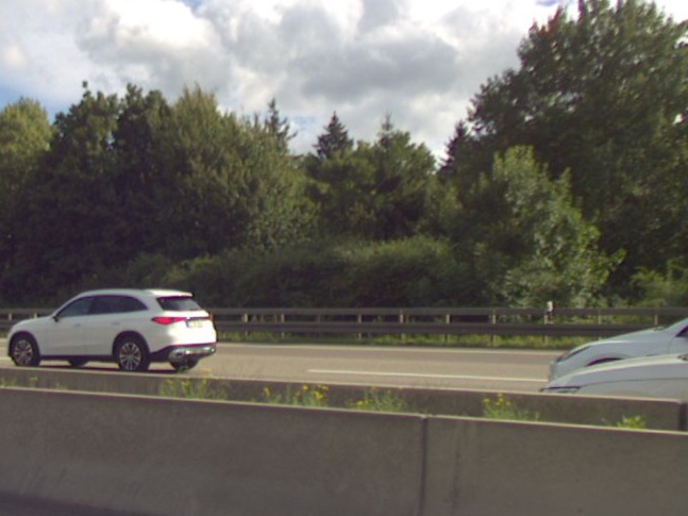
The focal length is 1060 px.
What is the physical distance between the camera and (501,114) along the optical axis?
4896 centimetres

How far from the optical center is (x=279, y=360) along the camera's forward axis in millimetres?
26070

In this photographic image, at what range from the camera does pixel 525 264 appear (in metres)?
37.2

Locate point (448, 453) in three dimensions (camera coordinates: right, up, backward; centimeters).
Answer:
(54, -104, -604)

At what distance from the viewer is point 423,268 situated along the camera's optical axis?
37294 mm

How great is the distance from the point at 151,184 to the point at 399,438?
4679 cm

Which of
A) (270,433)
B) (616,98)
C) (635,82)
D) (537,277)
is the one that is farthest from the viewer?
(616,98)

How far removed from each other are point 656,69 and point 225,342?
3127cm

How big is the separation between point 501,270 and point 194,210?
15208 millimetres

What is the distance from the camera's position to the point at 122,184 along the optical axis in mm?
47854

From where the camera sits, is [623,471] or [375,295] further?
[375,295]

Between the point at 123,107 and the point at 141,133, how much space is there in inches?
94.3

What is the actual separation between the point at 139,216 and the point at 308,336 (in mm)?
15519

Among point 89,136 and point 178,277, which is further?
point 89,136

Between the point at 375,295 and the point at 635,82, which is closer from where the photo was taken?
the point at 375,295

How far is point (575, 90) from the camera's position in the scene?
47234 millimetres

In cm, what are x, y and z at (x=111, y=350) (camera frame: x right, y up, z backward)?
(-446, -174, -2010)

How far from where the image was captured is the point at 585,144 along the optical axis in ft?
143

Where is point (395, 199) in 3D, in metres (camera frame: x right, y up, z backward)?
(2.35, 2.89, -56.34)

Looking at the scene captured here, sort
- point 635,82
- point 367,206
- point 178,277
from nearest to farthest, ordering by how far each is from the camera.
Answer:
point 178,277 → point 635,82 → point 367,206

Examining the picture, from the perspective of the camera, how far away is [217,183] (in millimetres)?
42845

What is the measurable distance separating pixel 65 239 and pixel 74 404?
4053 cm

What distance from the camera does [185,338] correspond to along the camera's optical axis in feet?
63.6
